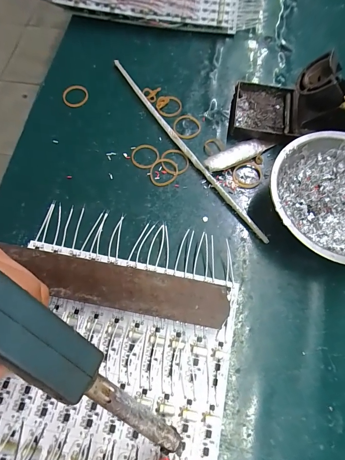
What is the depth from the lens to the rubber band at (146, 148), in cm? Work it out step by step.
Opposite edges: (130, 157), (159, 157)
Physical size across the view: about 3.1 cm
Size in pixels = 159 - 130 = 29 px
Focal length: about 270 px
Depth = focal length * physical size / size in pixels = 270 * 3.1 / 29 = 28.9 cm
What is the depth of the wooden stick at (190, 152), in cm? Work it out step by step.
Opposite edges: (114, 63), (266, 243)
Physical size across the view: about 25.1 cm
Size in pixels = sqrt((266 - 114)^2 + (243 - 63)^2) = 236 px
Depth = focal length * physical size / size in pixels = 270 * 25.1 / 236 = 28.7 cm
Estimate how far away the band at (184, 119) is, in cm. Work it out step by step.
Opposite edges: (172, 127), (201, 127)
Physical size across the view: about 3.1 cm
Size in pixels = 201 - 172 = 29 px
Depth = focal length * physical size / size in pixels = 270 * 3.1 / 29 = 28.9 cm
